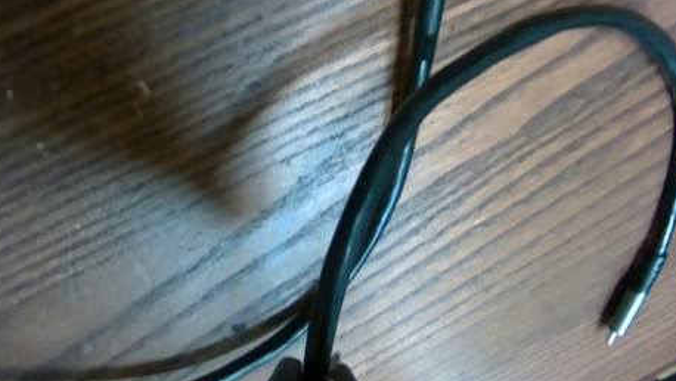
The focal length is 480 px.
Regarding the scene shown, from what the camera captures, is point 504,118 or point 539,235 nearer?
point 504,118

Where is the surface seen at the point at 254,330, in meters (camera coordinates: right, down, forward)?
(-0.023, 0.038, 0.129)

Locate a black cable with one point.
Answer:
(357, 229)

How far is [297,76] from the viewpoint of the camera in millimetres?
97

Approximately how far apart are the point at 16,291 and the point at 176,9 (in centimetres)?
6.9

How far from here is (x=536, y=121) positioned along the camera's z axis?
124 mm

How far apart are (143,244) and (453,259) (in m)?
0.086

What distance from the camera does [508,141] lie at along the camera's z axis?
4.91 inches

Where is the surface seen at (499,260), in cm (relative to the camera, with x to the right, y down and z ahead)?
(5.0, 2.2, 14.8)

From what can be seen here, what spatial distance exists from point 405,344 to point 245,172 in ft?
0.279

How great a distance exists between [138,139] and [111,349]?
2.26 inches

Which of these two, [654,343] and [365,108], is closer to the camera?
[365,108]

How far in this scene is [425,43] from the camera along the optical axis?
101 mm

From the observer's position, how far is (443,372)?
0.171 m

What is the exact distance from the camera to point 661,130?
0.467 ft

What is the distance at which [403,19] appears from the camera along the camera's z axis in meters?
0.099

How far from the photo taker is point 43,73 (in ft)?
0.267

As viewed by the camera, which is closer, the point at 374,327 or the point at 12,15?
the point at 12,15
